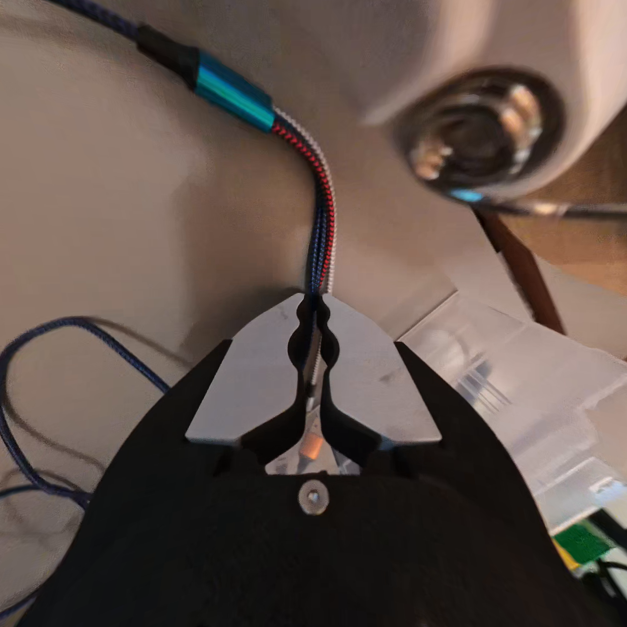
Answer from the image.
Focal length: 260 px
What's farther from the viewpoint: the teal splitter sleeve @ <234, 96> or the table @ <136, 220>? The table.
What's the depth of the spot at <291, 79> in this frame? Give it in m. 0.099 m.
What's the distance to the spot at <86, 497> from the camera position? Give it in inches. 6.9 in.
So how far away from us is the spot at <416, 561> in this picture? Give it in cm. 4.2 cm.
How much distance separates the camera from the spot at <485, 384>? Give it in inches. 5.2 in.
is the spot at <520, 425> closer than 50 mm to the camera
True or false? False.
